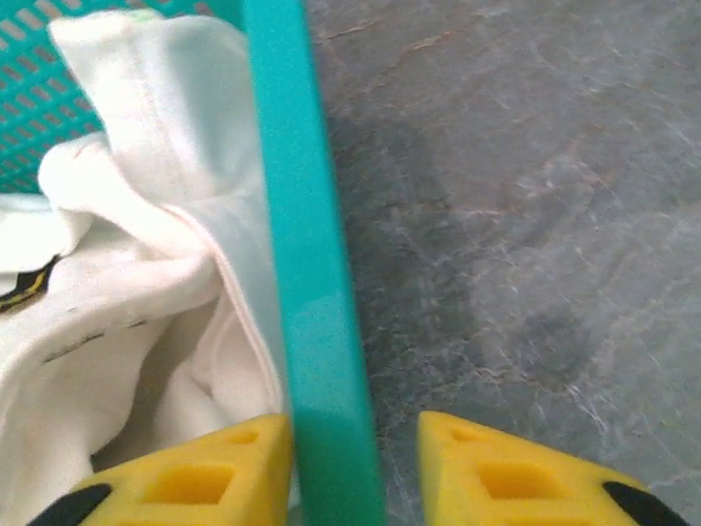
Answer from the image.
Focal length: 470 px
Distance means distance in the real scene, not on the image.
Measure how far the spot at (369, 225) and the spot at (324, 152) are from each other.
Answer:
approximately 0.109 metres
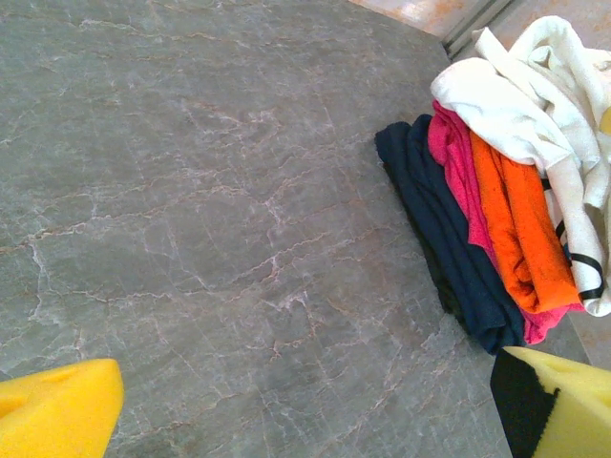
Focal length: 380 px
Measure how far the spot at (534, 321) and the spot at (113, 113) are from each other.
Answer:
approximately 0.338 metres
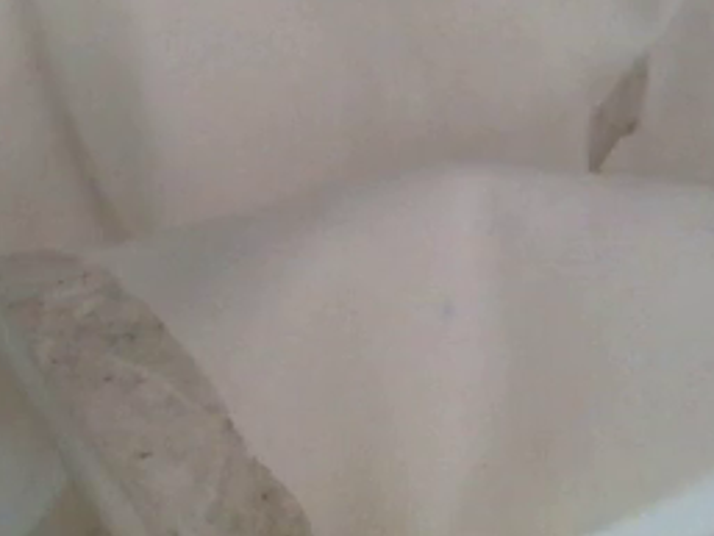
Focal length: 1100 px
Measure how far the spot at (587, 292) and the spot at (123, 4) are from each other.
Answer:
approximately 0.099 metres
